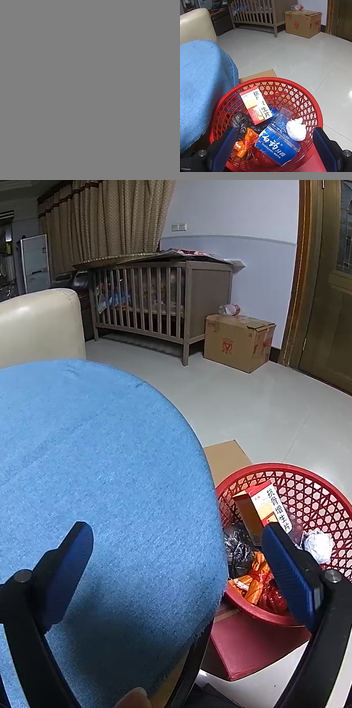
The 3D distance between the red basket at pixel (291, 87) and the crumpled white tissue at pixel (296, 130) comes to 11.1cm.
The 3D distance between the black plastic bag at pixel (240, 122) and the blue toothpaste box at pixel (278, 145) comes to 10.8cm.
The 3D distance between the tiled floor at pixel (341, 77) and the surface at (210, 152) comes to 126.7cm.
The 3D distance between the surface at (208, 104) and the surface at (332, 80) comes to 111.1cm.
